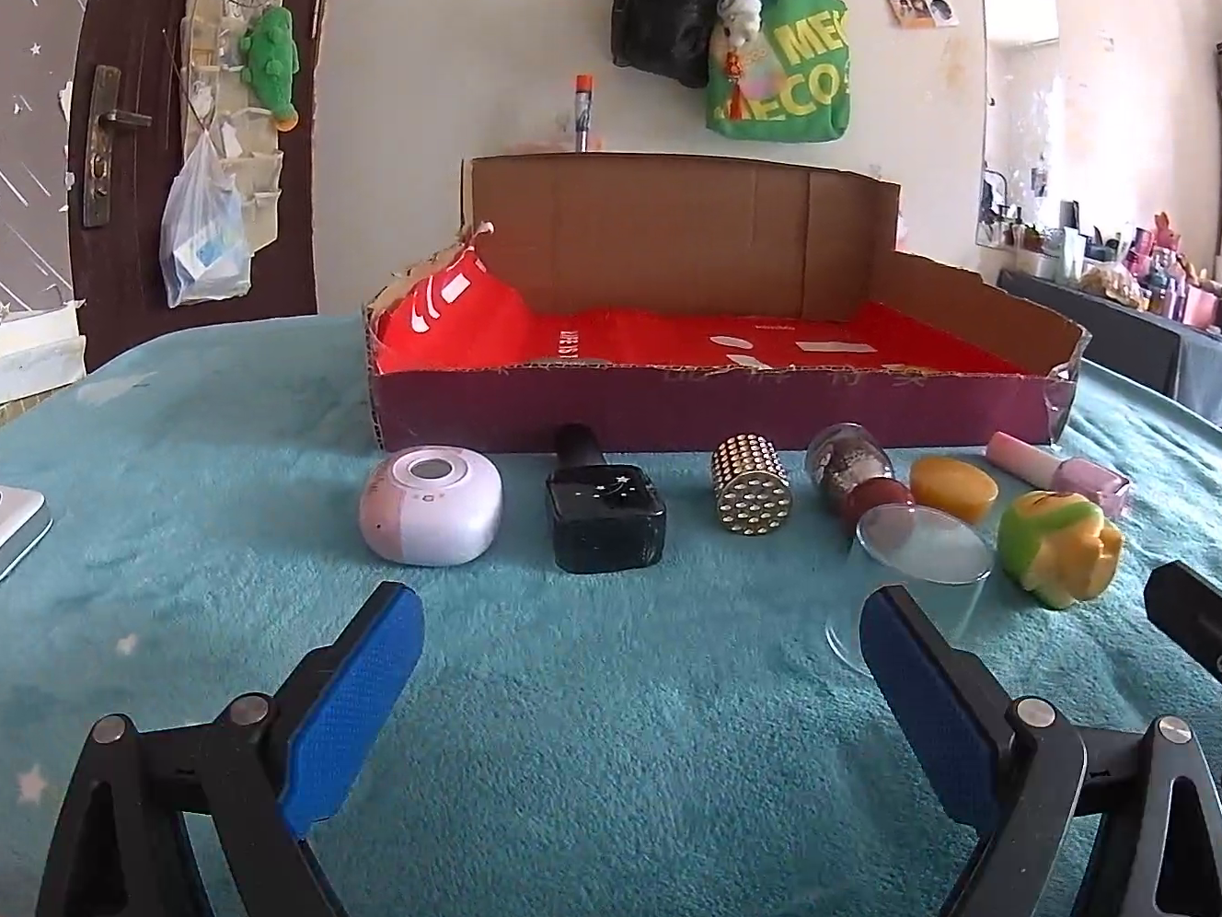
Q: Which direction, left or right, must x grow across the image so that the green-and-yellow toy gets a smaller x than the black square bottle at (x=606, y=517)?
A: left
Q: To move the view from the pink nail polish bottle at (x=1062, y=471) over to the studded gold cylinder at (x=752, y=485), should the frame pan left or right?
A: left
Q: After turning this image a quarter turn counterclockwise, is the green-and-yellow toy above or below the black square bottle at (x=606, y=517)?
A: above
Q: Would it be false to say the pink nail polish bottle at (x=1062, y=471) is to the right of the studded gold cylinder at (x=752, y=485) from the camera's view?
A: no
